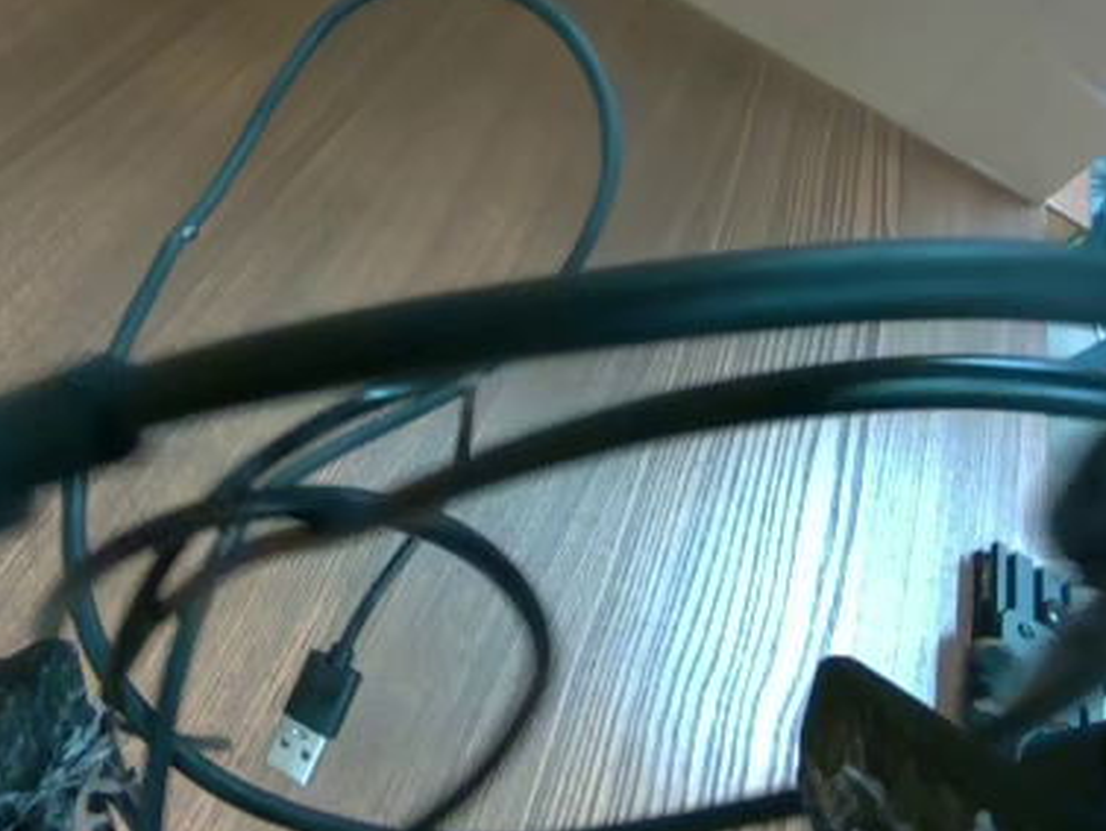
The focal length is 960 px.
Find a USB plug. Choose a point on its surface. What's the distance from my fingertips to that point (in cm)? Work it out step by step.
Where the fingertips would meet: at (449, 694), depth ≈ 9.5 cm
USB plug: at (324, 691), depth ≈ 43.1 cm
Ahead = object depth − fingertip depth = 43.1 − 9.5 = 33.6 cm
Right of the fingertips ≈ -6.0 cm
Down from the fingertips ≈ 11.8 cm
Total distance = √(ahead² + right² + down²) = √(33.6² + (-6.0)² + 11.8²) = 36.1 cm
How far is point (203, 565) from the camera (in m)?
0.443
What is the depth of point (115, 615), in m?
0.419
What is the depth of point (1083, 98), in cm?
74.9
